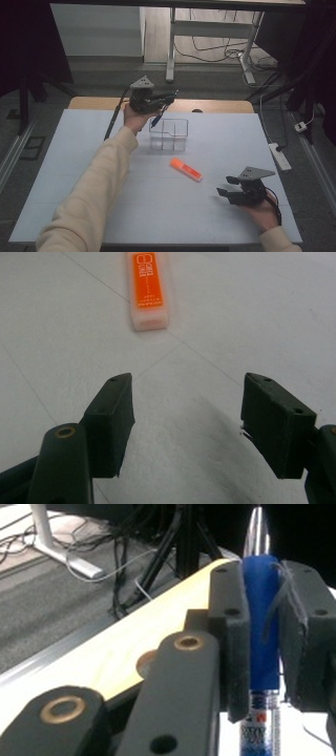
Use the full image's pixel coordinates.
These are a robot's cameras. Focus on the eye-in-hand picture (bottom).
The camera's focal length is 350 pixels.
The pen located at x=262, y=674 and the spot at x=65, y=577: which of them is farther from the lens? Return JSON. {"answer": "spot at x=65, y=577"}
Compare the depth of the spot at x=231, y=526 and the spot at x=105, y=577; which is closer to the camera? Return JSON. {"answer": "spot at x=231, y=526"}
If I'm looking through this camera, how far away is the spot at x=214, y=591 in centimetres? Return JSON. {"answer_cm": 9.5}
Find the depth of the spot at x=188, y=706. In centimetres, please. Return JSON. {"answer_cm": 6.1}
What's the camera depth reading for the spot at x=71, y=551 in centimetres? Return JSON. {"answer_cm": 180.2}
I need the actual distance from the spot at x=65, y=577 to the pen located at x=262, y=674, not the on-screen one. In centimetres, please. Return JSON. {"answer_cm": 164.8}
Depth to the spot at x=99, y=709, please. In centimetres, please. Return JSON. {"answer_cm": 6.6}
Straight-line distance, the spot at x=105, y=577 to the spot at x=188, y=706 in centimetres? Return JSON. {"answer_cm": 164.6}
